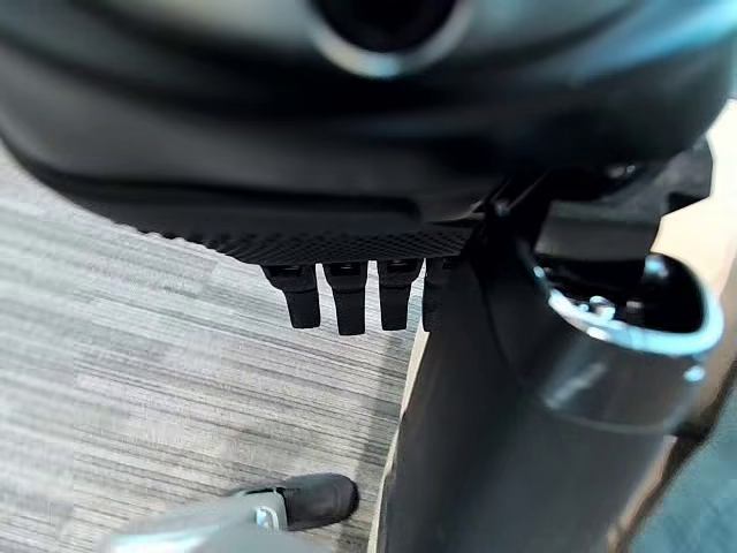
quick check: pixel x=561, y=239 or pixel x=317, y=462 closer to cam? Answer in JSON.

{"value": "pixel x=561, y=239"}

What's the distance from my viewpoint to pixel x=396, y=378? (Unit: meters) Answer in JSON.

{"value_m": 0.633}

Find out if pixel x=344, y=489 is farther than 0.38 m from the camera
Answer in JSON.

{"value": true}

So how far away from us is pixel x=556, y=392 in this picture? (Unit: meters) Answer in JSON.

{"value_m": 0.060}

